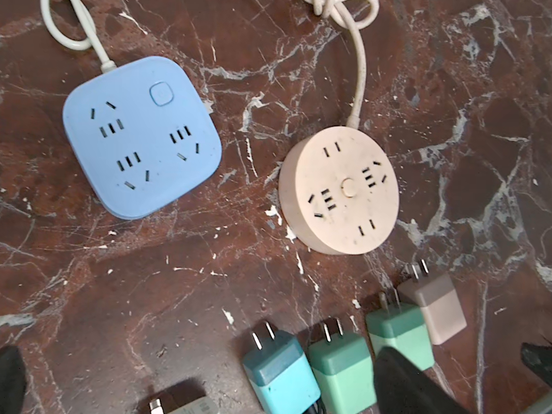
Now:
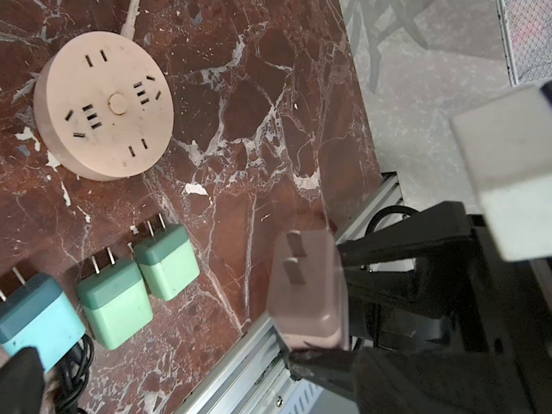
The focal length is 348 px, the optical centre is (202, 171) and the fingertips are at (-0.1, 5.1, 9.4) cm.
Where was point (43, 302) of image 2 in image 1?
[290, 358]
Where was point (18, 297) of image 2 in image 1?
[271, 349]
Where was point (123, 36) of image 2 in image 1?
[352, 128]
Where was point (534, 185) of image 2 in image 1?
out of view
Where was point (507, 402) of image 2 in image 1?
out of view
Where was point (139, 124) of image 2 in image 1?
[367, 206]
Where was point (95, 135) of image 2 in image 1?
[331, 215]
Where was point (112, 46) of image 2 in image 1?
[345, 138]
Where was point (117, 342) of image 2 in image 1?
[348, 413]
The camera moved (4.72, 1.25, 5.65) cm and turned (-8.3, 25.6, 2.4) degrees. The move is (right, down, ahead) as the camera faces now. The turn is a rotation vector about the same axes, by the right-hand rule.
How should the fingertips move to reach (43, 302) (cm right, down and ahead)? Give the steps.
Same point in image 1: (290, 358)
Lens distortion: small
Without the rotation = (290, 358) rotated by (8.3, -25.6, -2.4) degrees = (137, 294)
Disparity in x = 137 - 43 = 94 px
Pixels from centre = 137 - 202 = -65 px
Depth = (focal length * move right - pixels from centre * move ahead) / disparity = (348 * 4.72 - (-65) * 5.65) / 94 = (1642.56 - (-367.25)) / 94 = 2009.81 / 94 = 21.4 cm
Right of the camera ≈ -9.8 cm
Down from the camera ≈ 7.6 cm
Offset = (right, down, depth) - fingertips = (-9.8, 7.6, 21.4) - (-0.1, 5.1, 9.4) = (-9.7, 2.5, 12.0) cm
If I closed now, would that point be between the fingertips? no
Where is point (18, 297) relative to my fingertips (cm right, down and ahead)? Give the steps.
Same point in image 1: (271, 349)
Lens distortion: small
Without the rotation = (271, 349) rotated by (8.3, -25.6, -2.4) degrees = (119, 290)
Disparity in x = 119 - 18 = 101 px
Pixels from centre = 119 - 202 = -83 px
Depth = (focal length * move right - pixels from centre * move ahead) / disparity = (348 * 4.72 - (-83) * 5.65) / 101 = (1642.56 - (-468.95)) / 101 = 2111.51 / 101 = 20.9 cm
Right of the camera ≈ -11.1 cm
Down from the camera ≈ 7.1 cm
Offset = (right, down, depth) - fingertips = (-11.1, 7.1, 20.9) - (-0.1, 5.1, 9.4) = (-11.0, 2.0, 11.5) cm
If I closed now, would that point be between the fingertips? no
